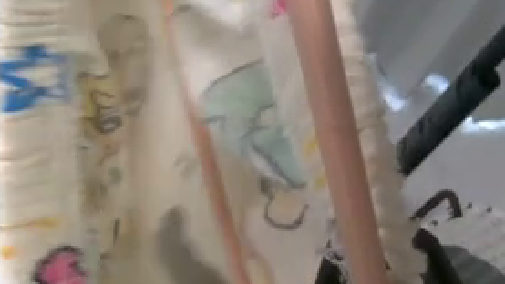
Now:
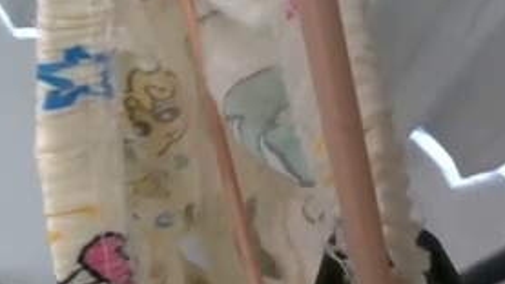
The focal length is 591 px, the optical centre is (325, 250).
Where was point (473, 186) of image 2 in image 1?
[481, 133]
